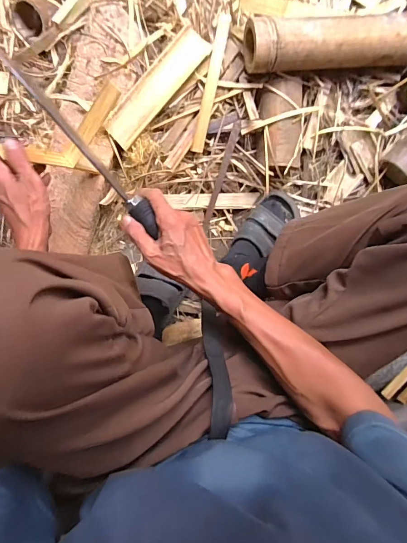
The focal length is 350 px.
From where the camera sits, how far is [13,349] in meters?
0.174

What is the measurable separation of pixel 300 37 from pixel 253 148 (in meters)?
0.199

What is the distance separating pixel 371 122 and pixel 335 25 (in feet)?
0.671

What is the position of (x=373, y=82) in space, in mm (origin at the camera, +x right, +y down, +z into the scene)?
(324, -360, 642)

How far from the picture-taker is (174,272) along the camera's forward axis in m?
0.422

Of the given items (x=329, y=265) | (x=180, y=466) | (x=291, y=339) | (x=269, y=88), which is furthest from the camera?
(x=269, y=88)

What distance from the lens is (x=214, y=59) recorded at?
600 mm

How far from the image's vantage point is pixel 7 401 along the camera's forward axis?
176 millimetres

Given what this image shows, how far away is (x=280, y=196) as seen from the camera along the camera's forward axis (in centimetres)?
67.9

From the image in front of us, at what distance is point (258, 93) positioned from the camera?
24.10 inches

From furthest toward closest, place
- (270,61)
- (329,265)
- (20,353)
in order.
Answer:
(270,61)
(329,265)
(20,353)

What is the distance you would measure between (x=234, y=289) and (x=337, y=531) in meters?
0.244

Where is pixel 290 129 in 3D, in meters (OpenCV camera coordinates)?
(0.158, -0.260, 0.620)

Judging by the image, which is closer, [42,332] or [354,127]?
[42,332]

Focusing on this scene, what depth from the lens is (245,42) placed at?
0.584 m

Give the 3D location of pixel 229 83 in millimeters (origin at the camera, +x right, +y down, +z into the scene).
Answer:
(46, -336, 606)

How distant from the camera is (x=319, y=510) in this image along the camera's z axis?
0.255 m

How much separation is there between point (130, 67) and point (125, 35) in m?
0.058

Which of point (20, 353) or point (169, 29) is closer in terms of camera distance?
point (20, 353)

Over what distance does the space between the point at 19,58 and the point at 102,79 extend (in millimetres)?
179

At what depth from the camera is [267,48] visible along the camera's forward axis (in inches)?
21.18

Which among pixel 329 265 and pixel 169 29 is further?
pixel 169 29

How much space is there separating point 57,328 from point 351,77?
0.706 meters
